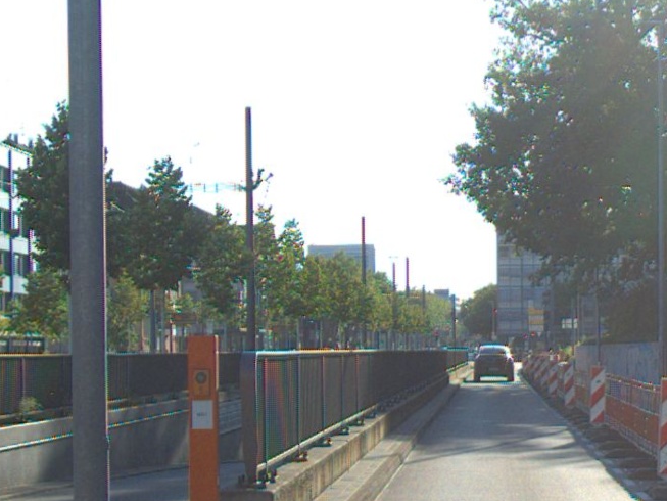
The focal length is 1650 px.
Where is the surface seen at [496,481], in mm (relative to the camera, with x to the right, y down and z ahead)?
(1982, 2677, 19984)

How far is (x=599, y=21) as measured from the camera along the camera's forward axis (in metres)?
69.7

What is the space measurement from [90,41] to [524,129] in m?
72.8

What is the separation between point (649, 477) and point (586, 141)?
58.9 m

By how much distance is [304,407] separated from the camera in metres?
16.3

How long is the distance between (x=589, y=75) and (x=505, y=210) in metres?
6.94

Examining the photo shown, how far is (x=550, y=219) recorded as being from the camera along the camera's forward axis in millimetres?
69333

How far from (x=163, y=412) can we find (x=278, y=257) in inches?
1131

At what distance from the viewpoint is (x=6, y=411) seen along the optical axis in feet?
82.9

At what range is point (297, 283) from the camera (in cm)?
6503

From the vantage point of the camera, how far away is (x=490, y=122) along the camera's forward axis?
79731 millimetres

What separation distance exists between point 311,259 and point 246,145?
14.6 metres

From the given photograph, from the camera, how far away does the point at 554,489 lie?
62.0 ft

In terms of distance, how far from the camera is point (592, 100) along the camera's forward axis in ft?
215

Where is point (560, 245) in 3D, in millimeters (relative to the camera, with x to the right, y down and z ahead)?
(9512, -218, 68850)

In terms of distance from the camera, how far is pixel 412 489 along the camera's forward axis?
1862cm

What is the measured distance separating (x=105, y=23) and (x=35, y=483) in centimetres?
1897

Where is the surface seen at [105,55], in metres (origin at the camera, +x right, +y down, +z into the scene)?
(-1.01, -0.83, 7.66)
